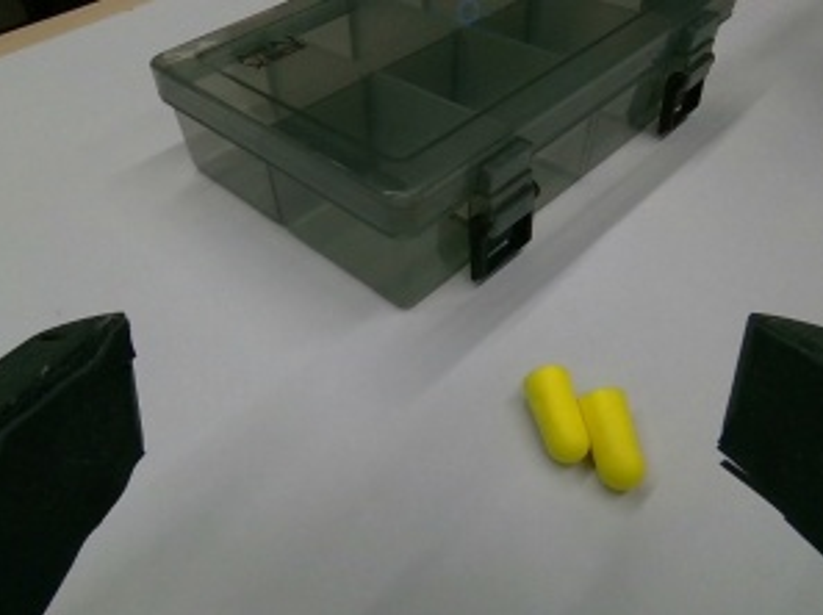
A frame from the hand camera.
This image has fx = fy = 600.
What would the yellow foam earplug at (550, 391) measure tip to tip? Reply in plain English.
The longest measurement of the yellow foam earplug at (550, 391) is around 2.6 cm.
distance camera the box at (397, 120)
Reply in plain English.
The camera depth at the box at (397, 120) is 18.6 cm.
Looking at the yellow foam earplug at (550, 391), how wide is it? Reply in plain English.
The physical width of the yellow foam earplug at (550, 391) comes out to 1.1 cm.
